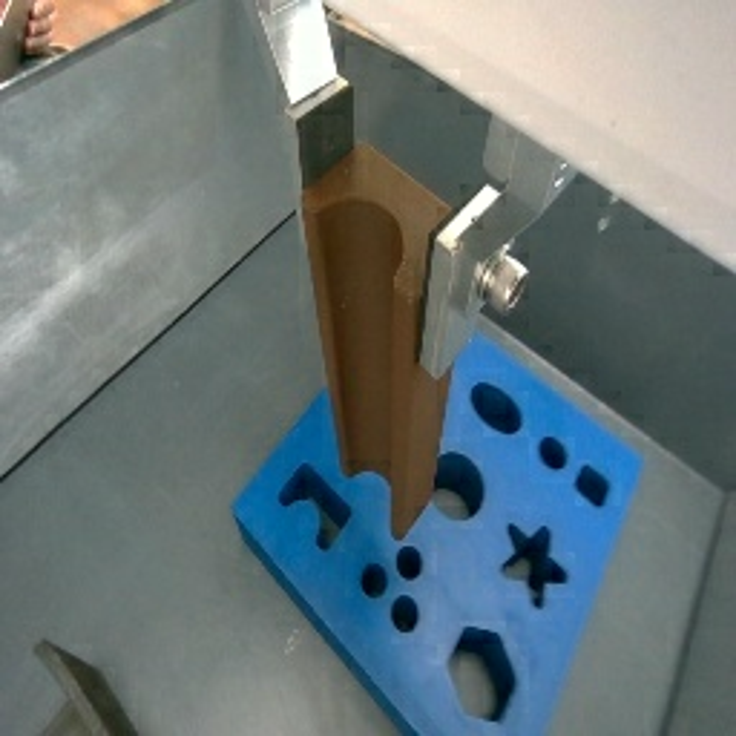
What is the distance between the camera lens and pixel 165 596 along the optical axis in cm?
34.8

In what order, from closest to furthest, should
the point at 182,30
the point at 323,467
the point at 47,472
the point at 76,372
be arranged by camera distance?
1. the point at 323,467
2. the point at 47,472
3. the point at 76,372
4. the point at 182,30

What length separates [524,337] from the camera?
0.462 metres

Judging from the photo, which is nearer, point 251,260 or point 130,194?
point 130,194

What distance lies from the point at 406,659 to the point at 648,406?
28.7 centimetres

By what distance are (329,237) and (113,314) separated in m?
0.379

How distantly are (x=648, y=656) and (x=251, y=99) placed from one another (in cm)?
56.3

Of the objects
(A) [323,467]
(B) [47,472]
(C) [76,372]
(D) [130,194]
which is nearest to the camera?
(A) [323,467]

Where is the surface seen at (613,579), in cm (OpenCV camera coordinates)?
(20.4, 12.8, 35.8)

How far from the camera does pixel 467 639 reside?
1.023 ft

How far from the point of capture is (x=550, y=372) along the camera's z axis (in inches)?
17.67

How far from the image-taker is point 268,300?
49.0cm

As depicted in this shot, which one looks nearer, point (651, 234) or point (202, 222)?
point (651, 234)

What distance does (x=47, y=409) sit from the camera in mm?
407

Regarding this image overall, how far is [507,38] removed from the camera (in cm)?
7.3

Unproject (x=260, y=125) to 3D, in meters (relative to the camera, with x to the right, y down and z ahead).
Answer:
(-0.119, -0.217, 0.533)

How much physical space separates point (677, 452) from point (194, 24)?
593 mm

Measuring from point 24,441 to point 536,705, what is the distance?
440 mm

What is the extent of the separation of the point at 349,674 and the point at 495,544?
0.419ft

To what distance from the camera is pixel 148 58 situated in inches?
18.38

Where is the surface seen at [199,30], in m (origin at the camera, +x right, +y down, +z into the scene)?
(-0.179, -0.284, 0.498)

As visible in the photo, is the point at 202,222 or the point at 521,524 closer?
the point at 521,524

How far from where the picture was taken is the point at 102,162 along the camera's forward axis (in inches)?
17.29
